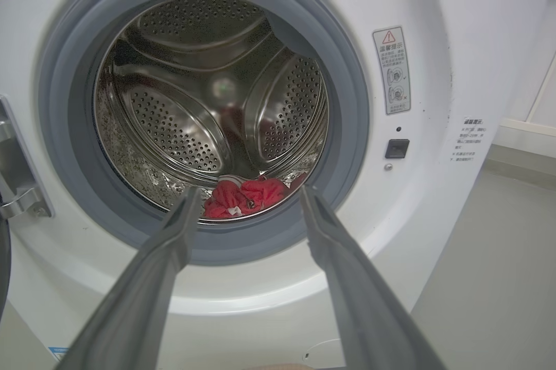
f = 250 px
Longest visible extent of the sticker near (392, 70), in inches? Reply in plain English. A ruler laid along the sticker near (392, 70) would read about 3.2 inches.
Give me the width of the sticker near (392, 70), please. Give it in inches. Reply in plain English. The sticker near (392, 70) is approximately 1.0 inches in width.
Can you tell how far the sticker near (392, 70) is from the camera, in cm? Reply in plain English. Measured from the camera, the sticker near (392, 70) is 24.0 centimeters away.
